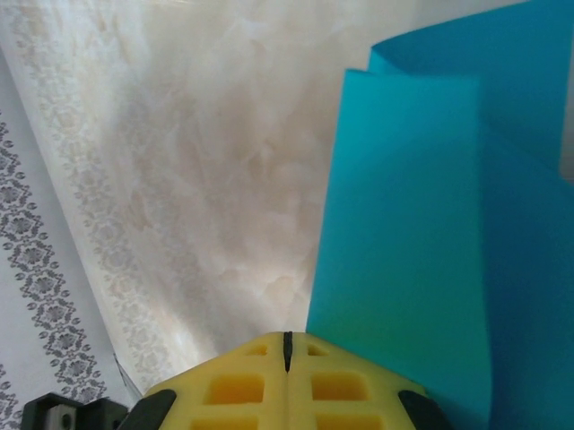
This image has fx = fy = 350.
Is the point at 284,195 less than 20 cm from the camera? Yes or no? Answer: yes
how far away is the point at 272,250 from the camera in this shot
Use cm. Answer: 11.8 cm
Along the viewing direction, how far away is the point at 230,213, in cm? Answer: 13.3 cm
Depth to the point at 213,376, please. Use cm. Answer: 6.9 cm
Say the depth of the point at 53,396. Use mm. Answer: 142 mm
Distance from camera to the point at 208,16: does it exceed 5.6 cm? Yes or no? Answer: yes
